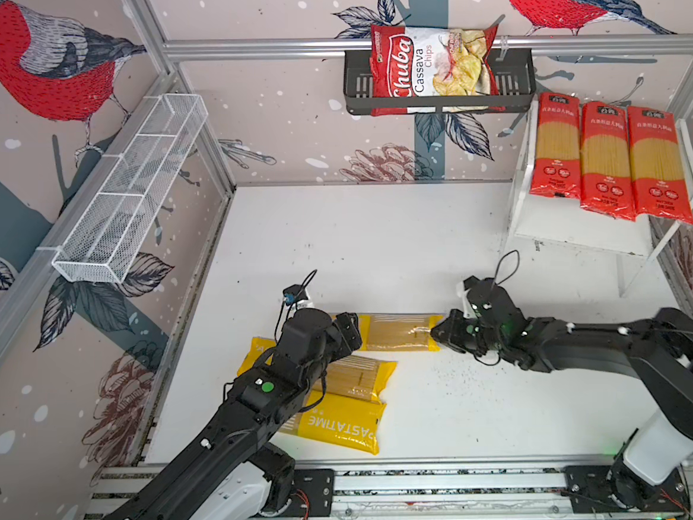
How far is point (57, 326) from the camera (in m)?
0.688
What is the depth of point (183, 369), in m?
0.905
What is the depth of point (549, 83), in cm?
105.8
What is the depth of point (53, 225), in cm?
67.1
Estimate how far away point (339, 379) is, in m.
0.865
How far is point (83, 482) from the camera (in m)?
0.748
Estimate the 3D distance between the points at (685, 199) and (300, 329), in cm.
65.4
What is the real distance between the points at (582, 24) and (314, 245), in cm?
80.9
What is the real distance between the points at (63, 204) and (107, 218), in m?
0.062
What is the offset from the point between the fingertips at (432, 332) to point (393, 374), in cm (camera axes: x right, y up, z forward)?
-7.9, -8.1, -1.7
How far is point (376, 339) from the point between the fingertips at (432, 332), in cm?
11.9
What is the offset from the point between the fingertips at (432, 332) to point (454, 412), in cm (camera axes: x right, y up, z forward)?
4.0, -14.3, -5.3
